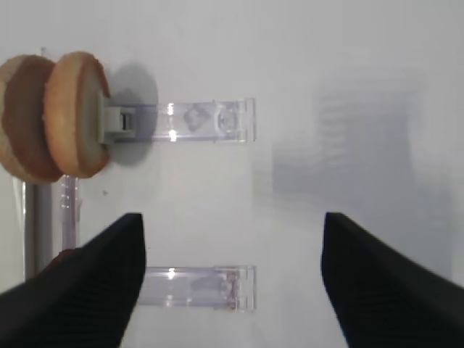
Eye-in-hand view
Figure out the length of the bun near (76, 81). I need it in cm. Answer: 8.7 cm
If I'm looking through this camera, how far away is the bun near (76, 81)? I need it in cm. Answer: 23.5 cm
